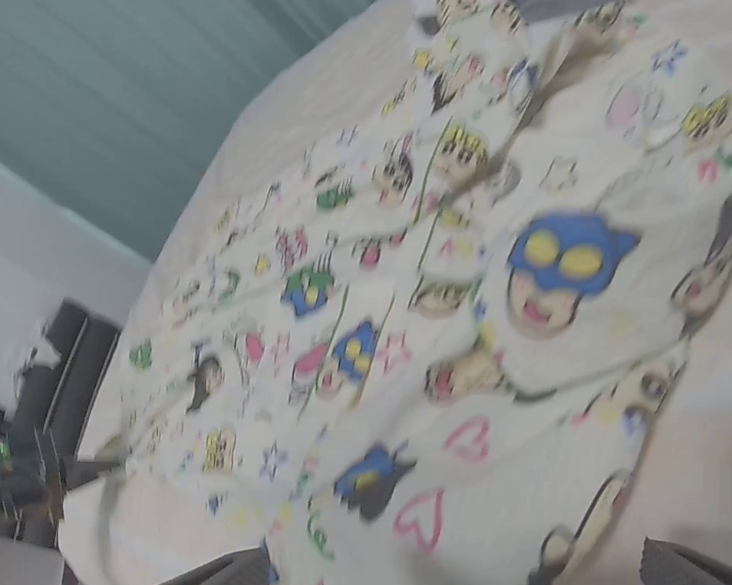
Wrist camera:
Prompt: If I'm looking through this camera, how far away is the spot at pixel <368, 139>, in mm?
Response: 388 millimeters

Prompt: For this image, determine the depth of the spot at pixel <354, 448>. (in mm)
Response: 190 millimeters

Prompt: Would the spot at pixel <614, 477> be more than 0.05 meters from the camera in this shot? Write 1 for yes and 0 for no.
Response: 1

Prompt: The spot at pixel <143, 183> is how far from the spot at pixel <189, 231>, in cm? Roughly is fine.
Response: 147 centimeters

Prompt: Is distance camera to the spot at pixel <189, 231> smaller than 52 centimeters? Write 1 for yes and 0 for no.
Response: 0

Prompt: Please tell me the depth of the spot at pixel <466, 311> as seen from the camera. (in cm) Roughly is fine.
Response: 17 centimeters

